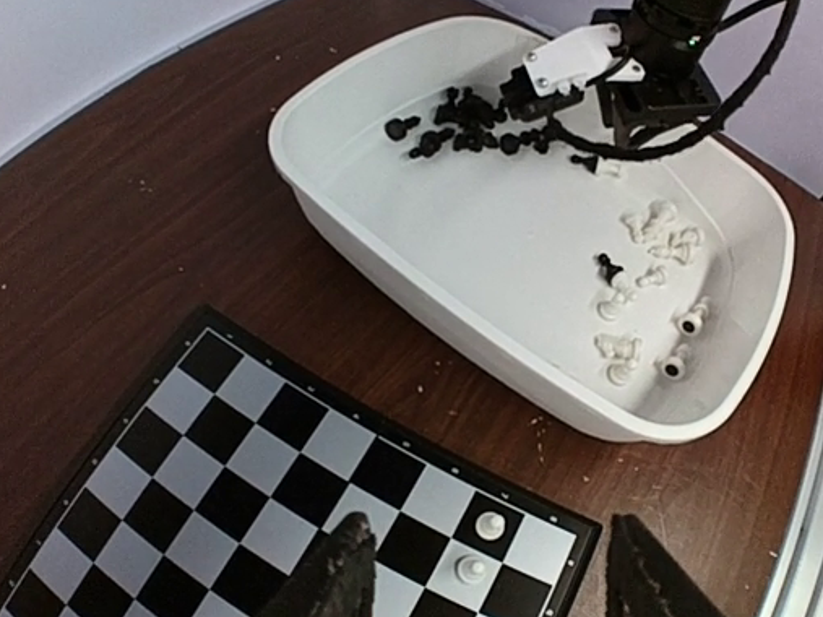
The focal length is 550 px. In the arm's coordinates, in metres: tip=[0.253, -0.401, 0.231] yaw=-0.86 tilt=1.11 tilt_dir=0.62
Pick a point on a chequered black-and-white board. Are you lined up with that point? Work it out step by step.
Chequered black-and-white board: at (236, 460)
Where the gripper would land, going straight down: (419, 598)
Error right in the picture ≈ -0.108 m
Error up in the picture ≈ 0.064 m
Picture right, in the arm's axes = (cos(yaw), sin(yaw)) = (cos(-0.86), sin(-0.86)) = (0.652, -0.758)
Picture up, in the arm's axes = (-sin(yaw), cos(yaw)) = (0.758, 0.652)
Move = error right · picture right + error up · picture up = -0.108 · (0.652, -0.758) + 0.064 · (0.758, 0.652) = (-0.022, 0.124) m
New position = tip + move = (0.253, -0.401) + (-0.022, 0.124) = (0.231, -0.277) m
Length of the move = √((-0.022)² + 0.124²) = 0.126 m
Lined up (within 0.02 m)? 0.126 ≥ 0.02, so no
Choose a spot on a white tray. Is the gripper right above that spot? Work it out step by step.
White tray: at (481, 242)
Where the gripper would land, going straight down: (419, 598)
Error right in the picture ≈ 0.030 m
Error up in the picture ≈ 0.251 m
Picture right, in the arm's axes = (cos(yaw), sin(yaw)) = (cos(-0.86), sin(-0.86)) = (0.652, -0.758)
Picture up, in the arm's axes = (-sin(yaw), cos(yaw)) = (0.758, 0.652)
Move = error right · picture right + error up · picture up = 0.030 · (0.652, -0.758) + 0.251 · (0.758, 0.652) = (0.210, 0.141) m
New position = tip + move = (0.253, -0.401) + (0.210, 0.141) = (0.463, -0.260) m
Length of the move = √(0.210² + 0.141²) = 0.253 m
Lined up (within 0.02 m)? 0.253 ≥ 0.02, so no
